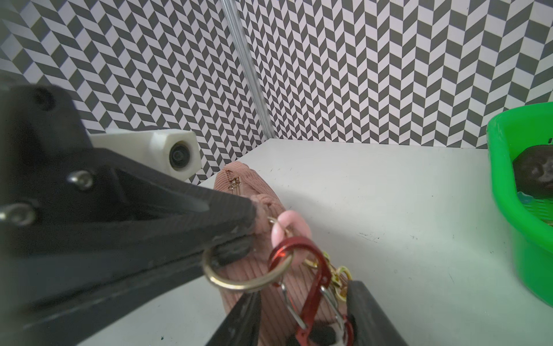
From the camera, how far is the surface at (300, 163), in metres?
0.516 metres.
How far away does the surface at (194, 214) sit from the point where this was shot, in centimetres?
8.3 centimetres.
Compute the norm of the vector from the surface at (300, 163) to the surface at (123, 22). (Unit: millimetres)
494 millimetres.
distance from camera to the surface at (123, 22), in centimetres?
42.4 centimetres.
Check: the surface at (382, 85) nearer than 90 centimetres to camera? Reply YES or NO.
YES.
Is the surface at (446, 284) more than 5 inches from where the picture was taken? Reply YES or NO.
YES.
